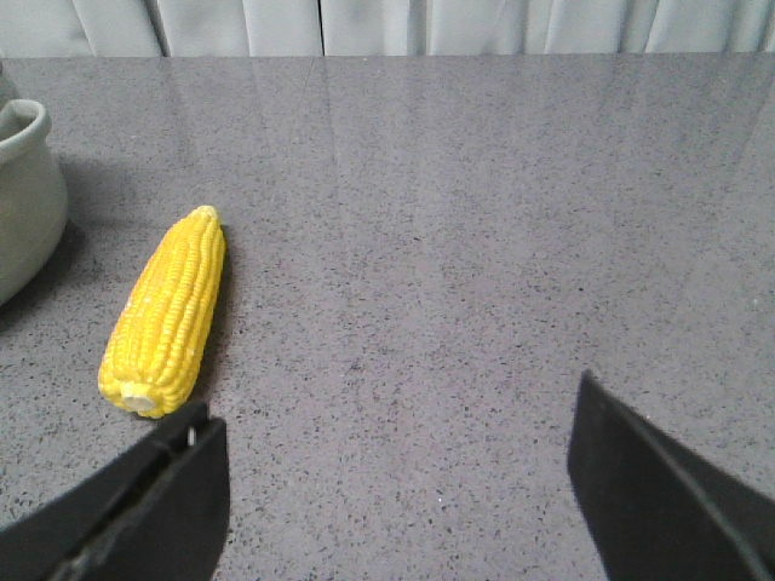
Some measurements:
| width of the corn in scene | 48 mm |
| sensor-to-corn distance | 319 mm |
